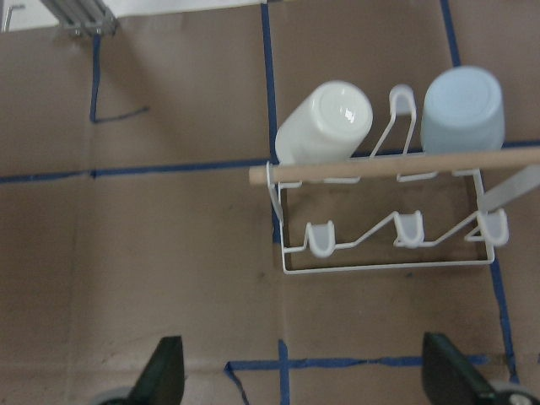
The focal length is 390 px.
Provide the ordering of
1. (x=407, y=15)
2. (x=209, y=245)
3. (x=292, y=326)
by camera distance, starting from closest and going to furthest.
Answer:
1. (x=292, y=326)
2. (x=209, y=245)
3. (x=407, y=15)

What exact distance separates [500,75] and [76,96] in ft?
1.814

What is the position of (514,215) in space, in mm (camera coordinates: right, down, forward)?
(274, 15, 443)

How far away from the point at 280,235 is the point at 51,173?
0.314 metres

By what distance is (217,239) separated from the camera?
472mm

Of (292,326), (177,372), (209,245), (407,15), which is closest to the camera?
(177,372)

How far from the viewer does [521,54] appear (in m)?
0.487

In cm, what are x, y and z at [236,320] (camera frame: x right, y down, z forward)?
(-4.0, 13.4, 44.8)

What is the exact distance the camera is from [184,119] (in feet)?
1.681

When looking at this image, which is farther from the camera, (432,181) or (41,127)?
(41,127)

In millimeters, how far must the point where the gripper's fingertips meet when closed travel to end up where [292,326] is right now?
293

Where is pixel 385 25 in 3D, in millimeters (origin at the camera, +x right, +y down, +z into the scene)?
(149, -232, 515)

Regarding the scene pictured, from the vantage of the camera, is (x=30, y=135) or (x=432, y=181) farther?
(x=30, y=135)

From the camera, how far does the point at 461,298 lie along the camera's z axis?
430 mm

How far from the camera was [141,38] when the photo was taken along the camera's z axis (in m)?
0.547

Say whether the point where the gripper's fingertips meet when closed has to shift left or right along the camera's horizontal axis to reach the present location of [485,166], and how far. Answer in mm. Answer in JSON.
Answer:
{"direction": "right", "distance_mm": 144}

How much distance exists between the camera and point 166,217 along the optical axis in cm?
48.4

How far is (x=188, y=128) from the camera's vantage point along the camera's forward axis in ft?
1.668

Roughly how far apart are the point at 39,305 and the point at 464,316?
0.494 meters

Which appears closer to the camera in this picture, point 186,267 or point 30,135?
point 186,267

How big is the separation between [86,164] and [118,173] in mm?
47

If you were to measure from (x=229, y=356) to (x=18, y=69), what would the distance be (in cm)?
49.4

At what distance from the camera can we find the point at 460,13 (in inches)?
20.02

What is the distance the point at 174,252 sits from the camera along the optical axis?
1.553ft

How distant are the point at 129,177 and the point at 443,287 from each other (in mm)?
397

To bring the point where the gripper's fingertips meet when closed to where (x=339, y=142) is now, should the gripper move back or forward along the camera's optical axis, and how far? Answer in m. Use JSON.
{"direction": "forward", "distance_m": 0.166}

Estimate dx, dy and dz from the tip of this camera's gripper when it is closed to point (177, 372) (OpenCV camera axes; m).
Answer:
(-0.045, 0.002, -0.022)
